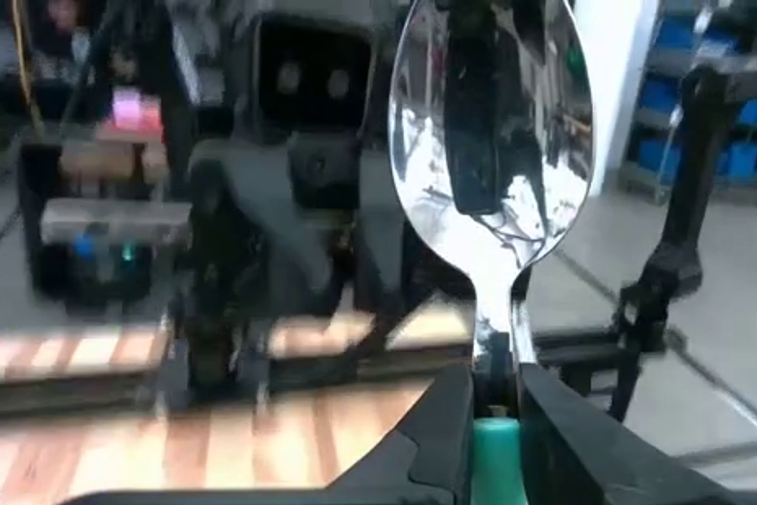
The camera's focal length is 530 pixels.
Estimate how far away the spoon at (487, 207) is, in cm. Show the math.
True size: about 3.5 cm
Edge pixels: (404, 207), (580, 207)
Apparent size = 580 - 404 = 176 px
Distance = focal length * true size / apparent size = 530 * 3.5 / 176 = 10.5 cm
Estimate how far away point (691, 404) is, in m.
2.199
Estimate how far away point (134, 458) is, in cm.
52.6
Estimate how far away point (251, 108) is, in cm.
19.3
